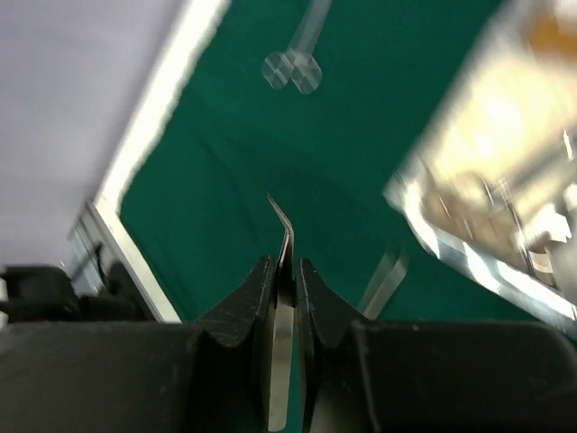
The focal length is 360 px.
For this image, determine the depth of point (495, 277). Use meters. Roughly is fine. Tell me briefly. In camera coordinates, point (495, 277) has a depth of 0.20 meters.
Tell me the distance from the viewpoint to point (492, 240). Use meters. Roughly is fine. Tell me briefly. Point (492, 240) sits 0.21 meters from the camera.
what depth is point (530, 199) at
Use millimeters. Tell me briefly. The estimated depth of point (530, 199) from the camera is 201 millimeters.
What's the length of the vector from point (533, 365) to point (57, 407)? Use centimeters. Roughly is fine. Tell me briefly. Between point (533, 365) and point (57, 407), the distance is 4 centimeters.
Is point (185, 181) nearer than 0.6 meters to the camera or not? yes
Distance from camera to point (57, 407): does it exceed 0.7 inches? yes
